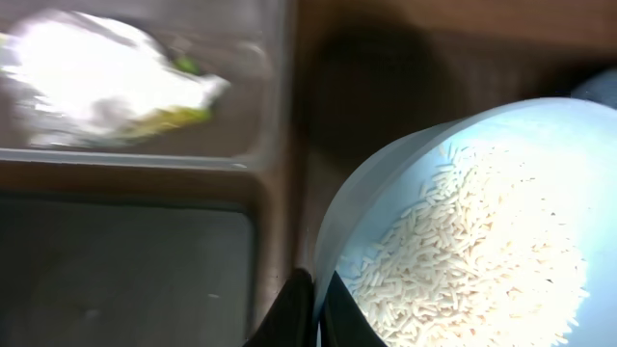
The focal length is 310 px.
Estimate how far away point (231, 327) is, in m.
0.25
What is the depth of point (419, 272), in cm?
12.1
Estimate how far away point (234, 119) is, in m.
0.26
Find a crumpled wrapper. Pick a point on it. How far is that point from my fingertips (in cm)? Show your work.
Where the fingertips would meet: pixel (307, 285), depth ≈ 9.5 cm
Crumpled wrapper: pixel (96, 66), depth ≈ 22.7 cm
Forward = object depth − fingertip depth = 22.7 − 9.5 = 13.2 cm
Right of the fingertips ≈ -15.6 cm
Down from the fingertips ≈ -11.2 cm
Distance = √(forward² + right² + down²) = √(13.2² + (-15.6)² + (-11.2)²) = 23.3 cm
